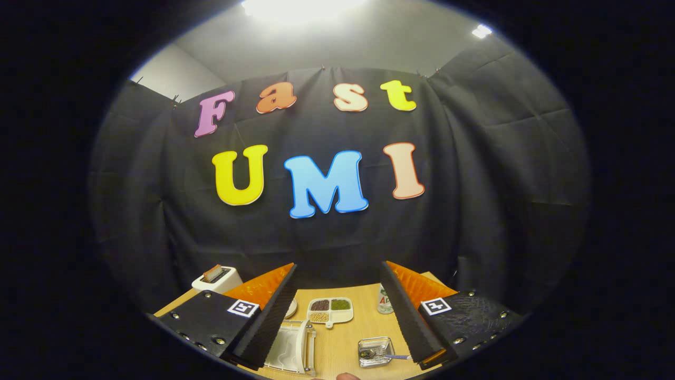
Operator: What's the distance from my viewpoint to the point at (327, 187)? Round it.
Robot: About 28 in from the camera.
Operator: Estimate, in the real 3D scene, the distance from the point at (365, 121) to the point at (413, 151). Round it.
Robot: About 11 in apart.
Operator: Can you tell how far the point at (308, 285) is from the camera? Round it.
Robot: Its depth is about 28 in.
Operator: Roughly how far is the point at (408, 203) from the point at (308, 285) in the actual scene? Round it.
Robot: approx 25 in
